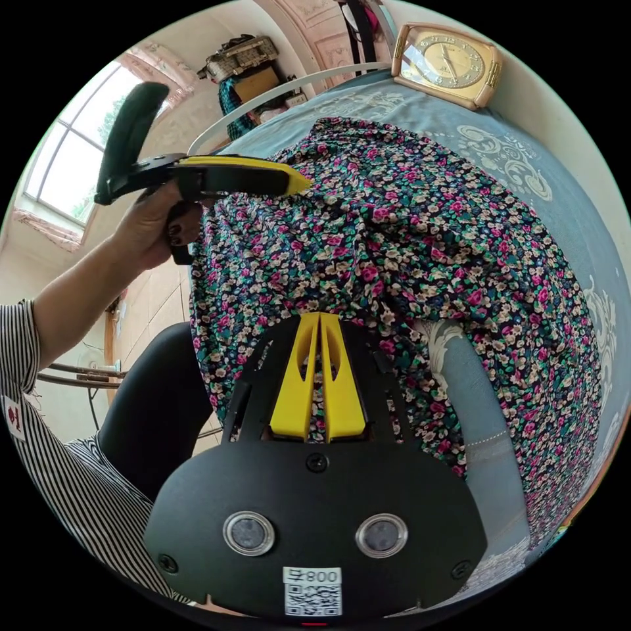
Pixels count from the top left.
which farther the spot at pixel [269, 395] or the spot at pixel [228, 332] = The spot at pixel [228, 332].
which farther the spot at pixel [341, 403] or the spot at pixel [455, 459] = The spot at pixel [455, 459].
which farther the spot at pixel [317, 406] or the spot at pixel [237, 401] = The spot at pixel [317, 406].
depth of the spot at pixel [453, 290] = 15.8 centimetres.
